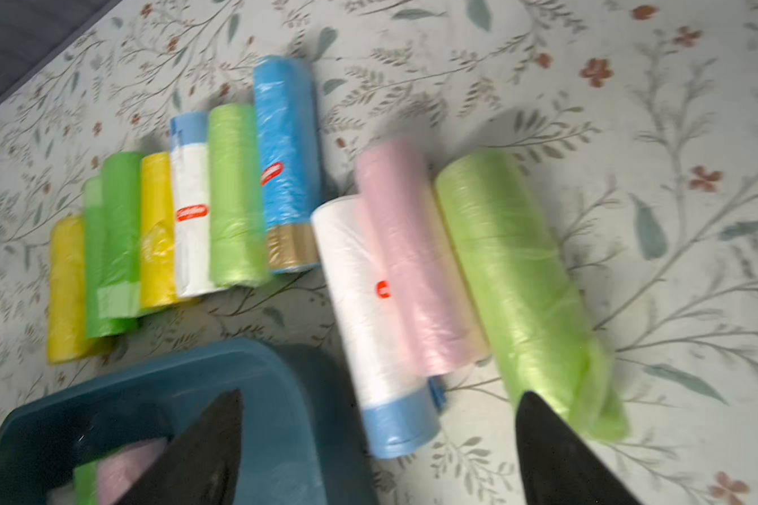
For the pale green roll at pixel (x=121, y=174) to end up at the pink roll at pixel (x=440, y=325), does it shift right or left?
Right.
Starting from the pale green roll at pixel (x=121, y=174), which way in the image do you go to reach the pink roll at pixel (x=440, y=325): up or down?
Down.
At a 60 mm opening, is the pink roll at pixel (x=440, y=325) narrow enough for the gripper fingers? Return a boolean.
True
